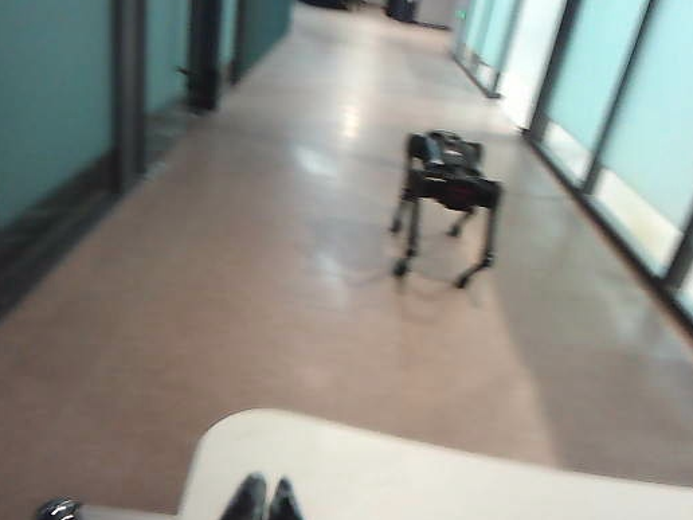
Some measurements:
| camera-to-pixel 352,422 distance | 1.6 m |
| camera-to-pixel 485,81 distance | 6.1 m |
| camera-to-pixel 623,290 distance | 2.6 m |
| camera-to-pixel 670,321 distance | 2.4 m |
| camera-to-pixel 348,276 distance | 2.3 m |
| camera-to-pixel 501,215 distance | 3.2 m |
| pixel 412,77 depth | 6.2 m |
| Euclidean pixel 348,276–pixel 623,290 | 1.2 m |
